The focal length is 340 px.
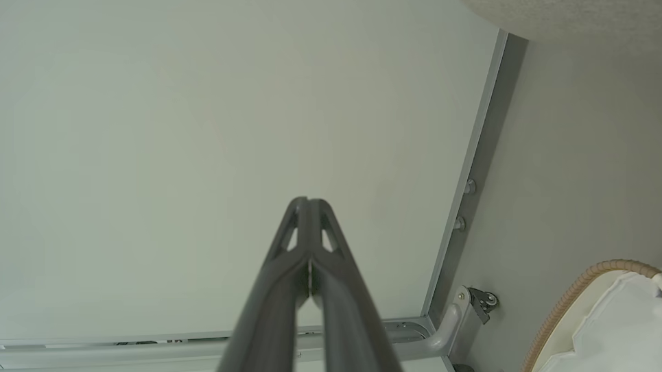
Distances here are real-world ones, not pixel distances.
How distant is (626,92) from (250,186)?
0.62 metres

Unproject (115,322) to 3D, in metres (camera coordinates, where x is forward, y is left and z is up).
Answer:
(0.804, 0.548, -0.351)

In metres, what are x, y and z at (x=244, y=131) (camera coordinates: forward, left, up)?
(0.631, 0.166, 0.104)

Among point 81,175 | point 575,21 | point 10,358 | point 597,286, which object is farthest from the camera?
point 10,358

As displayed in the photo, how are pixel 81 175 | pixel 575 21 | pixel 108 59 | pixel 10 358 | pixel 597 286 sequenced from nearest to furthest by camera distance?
1. pixel 575 21
2. pixel 597 286
3. pixel 108 59
4. pixel 81 175
5. pixel 10 358

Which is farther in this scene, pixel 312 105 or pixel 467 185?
pixel 467 185

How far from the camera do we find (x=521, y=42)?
671 mm

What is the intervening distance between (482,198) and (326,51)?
0.50 meters

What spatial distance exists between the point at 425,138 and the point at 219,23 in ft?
1.46

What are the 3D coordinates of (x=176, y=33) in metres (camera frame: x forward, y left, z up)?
(0.530, 0.256, 0.255)

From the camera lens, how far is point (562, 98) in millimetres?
589

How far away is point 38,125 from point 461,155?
2.704 ft

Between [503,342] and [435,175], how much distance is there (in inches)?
15.26

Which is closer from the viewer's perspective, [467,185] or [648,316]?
[648,316]

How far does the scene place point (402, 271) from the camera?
2.874 feet

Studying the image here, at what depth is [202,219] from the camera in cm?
70.3

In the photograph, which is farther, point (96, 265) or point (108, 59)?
point (96, 265)

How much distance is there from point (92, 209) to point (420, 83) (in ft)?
2.29

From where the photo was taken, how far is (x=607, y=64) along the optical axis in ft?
1.68

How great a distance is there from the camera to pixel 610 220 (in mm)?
517

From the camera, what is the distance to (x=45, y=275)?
69.7cm

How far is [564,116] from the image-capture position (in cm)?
58.8

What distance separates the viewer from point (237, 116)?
61.6 centimetres
